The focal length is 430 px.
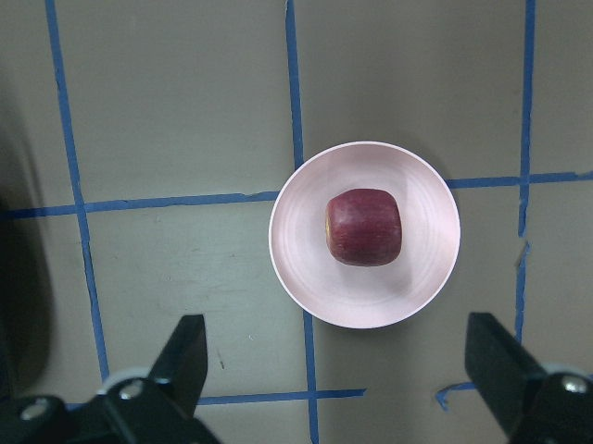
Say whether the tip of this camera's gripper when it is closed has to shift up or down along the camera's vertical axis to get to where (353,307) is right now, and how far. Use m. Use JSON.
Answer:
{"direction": "down", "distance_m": 0.058}

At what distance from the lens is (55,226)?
473mm

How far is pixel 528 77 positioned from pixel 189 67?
34.9 cm

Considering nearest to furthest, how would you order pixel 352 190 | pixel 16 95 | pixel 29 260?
1. pixel 352 190
2. pixel 16 95
3. pixel 29 260

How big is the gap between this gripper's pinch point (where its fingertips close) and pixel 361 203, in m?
0.246

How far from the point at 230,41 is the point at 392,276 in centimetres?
30.0

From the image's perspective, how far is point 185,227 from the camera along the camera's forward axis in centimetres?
47.4

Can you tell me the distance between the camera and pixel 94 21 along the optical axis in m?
0.436

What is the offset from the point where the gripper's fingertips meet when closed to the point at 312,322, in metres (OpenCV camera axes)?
(-0.002, 0.078, 0.335)

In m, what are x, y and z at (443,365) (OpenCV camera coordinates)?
(0.162, 0.170, 0.504)

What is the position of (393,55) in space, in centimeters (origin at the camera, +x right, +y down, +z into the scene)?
(9.1, -16.8, 44.3)

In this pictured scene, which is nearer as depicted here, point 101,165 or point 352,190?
point 352,190

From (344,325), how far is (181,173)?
9.40 inches

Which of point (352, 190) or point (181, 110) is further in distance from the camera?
point (181, 110)

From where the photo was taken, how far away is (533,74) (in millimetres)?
445

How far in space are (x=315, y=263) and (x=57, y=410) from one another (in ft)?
1.263

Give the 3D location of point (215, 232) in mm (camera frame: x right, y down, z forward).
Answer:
(-97, 13, 475)

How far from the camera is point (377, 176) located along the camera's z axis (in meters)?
0.456

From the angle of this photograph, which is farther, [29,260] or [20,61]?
[29,260]

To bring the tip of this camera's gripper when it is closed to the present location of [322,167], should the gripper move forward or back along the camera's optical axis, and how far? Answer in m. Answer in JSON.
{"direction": "forward", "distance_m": 0.287}

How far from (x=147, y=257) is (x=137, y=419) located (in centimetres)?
41.4

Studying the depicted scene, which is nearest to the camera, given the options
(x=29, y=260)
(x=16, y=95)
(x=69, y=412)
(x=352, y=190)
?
(x=69, y=412)

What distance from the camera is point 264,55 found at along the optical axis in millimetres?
442

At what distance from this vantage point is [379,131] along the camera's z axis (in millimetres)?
456

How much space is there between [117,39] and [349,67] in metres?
0.238

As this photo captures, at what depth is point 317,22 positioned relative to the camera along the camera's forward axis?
43.7cm

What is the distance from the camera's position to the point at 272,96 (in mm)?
450
